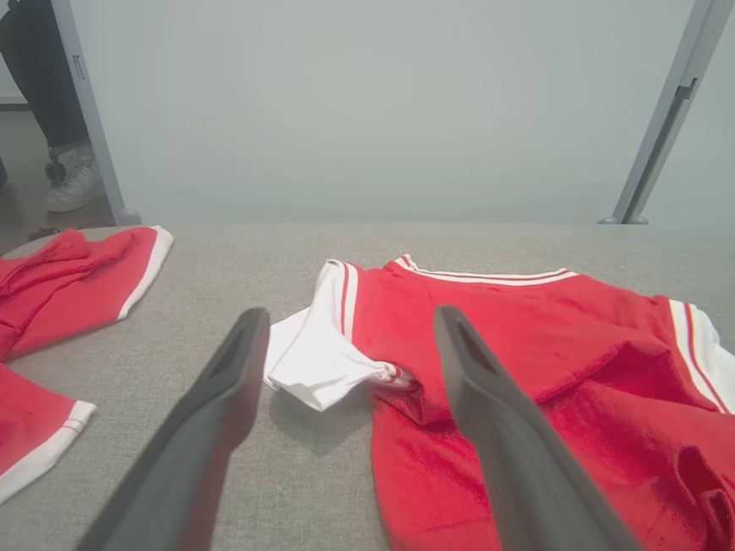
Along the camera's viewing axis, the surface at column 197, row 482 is 6.2 centimetres out.
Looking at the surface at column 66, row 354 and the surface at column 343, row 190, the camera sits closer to the surface at column 66, row 354.
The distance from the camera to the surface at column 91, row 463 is 21.7 centimetres.
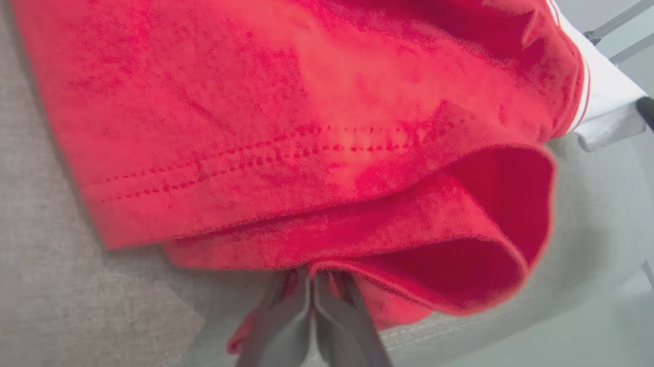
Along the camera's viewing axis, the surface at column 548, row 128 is 23.7 centimetres out.
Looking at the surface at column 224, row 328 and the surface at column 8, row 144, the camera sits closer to the surface at column 8, row 144.
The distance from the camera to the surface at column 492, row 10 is 20.6 centimetres.
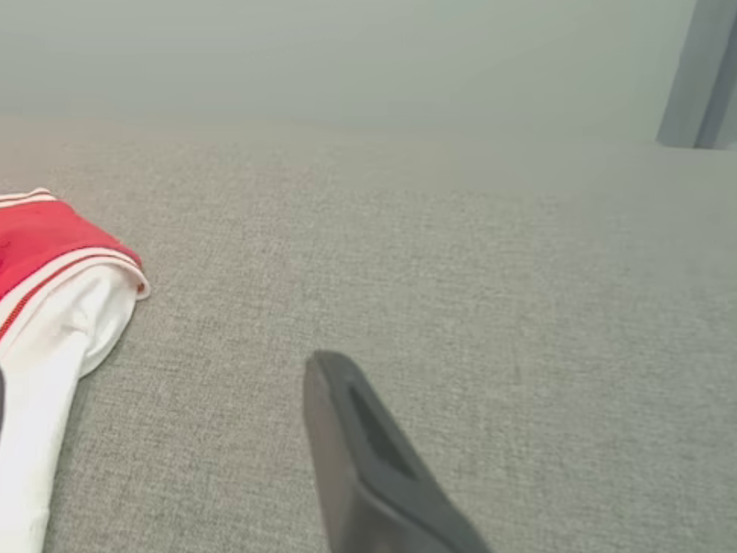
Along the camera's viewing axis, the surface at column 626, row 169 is 41.2 centimetres out.
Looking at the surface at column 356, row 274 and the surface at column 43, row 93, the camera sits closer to the surface at column 356, row 274.
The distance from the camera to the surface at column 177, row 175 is 37.5 centimetres.
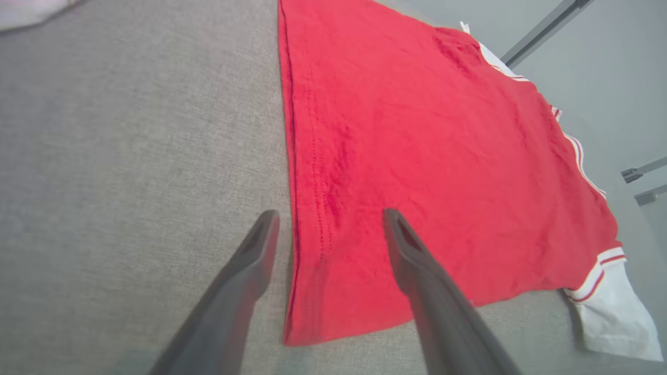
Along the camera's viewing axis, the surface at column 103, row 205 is 12.2 centimetres out.
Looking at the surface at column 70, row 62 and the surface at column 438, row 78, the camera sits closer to the surface at column 70, row 62.
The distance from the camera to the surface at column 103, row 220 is 12.1 centimetres.
